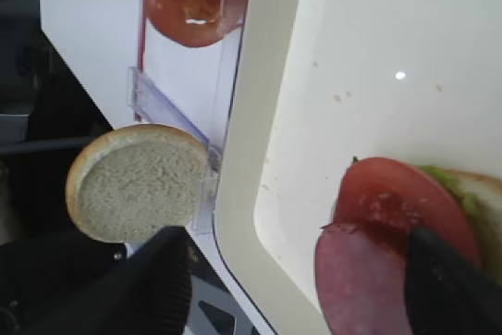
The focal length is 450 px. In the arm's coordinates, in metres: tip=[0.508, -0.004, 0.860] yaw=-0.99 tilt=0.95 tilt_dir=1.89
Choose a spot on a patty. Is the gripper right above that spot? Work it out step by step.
Patty: pixel (365, 300)
Where the gripper would land: (391, 231)
Error right in the image ≈ -0.011 m
Error up in the image ≈ -0.029 m
Image right, in the arm's axes = (cos(yaw), sin(yaw)) = (cos(-0.99), sin(-0.99)) = (0.549, -0.836)
Image up, in the arm's axes = (-sin(yaw), cos(yaw)) = (0.836, 0.549)
Move = error right · image right + error up · image up = -0.011 · (0.549, -0.836) + (-0.029) · (0.836, 0.549) = (-0.030, -0.007) m
Target = tip + move = (0.508, -0.004) + (-0.030, -0.007) = (0.478, -0.011) m
Distance to move = √((-0.030)² + (-0.007)²) = 0.031 m
Lined up (within 0.02 m)? 0.031 ≥ 0.02, so no
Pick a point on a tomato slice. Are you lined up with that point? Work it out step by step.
Tomato slice: pixel (397, 198)
Where the gripper would land: (391, 231)
Error right in the image ≈ -0.008 m
Error up in the image ≈ 0.006 m
Image right, in the arm's axes = (cos(yaw), sin(yaw)) = (cos(-0.99), sin(-0.99)) = (0.549, -0.836)
Image up, in the arm's axes = (-sin(yaw), cos(yaw)) = (0.836, 0.549)
Move = error right · image right + error up · image up = -0.008 · (0.549, -0.836) + 0.006 · (0.836, 0.549) = (0.001, 0.010) m
Target = tip + move = (0.508, -0.004) + (0.001, 0.010) = (0.509, 0.006) m
Distance to move = √(0.001² + 0.010²) = 0.010 m
Lined up (within 0.02 m)? 0.010 < 0.02, so yes
